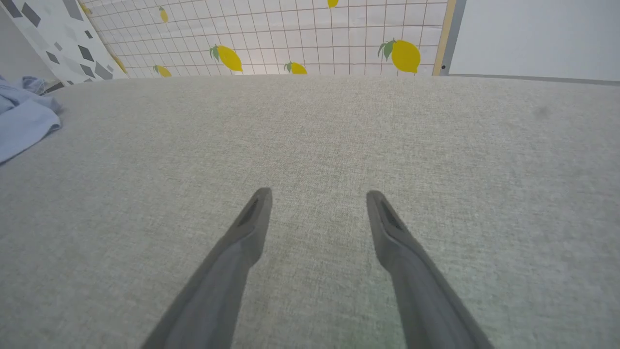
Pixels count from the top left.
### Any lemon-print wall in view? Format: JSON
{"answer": true}

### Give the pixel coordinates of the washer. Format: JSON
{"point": null}

